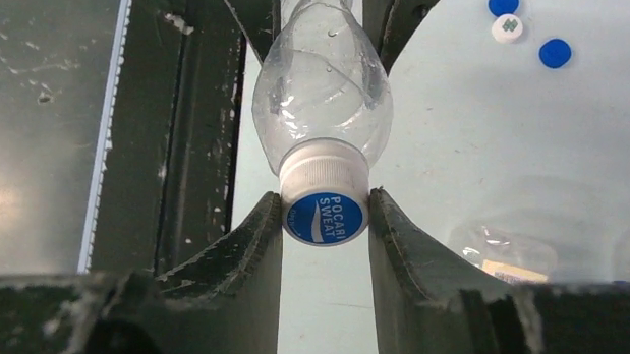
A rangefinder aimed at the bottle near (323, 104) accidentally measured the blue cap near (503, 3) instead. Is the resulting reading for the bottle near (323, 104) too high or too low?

Too high

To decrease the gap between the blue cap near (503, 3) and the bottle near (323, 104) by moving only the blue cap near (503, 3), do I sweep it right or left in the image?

Left

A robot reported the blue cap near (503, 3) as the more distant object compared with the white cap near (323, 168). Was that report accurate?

Yes

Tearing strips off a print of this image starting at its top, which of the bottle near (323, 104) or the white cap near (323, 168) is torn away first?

The bottle

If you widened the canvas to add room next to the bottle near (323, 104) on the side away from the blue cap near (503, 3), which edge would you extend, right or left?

Left

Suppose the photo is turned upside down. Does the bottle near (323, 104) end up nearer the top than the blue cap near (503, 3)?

Yes

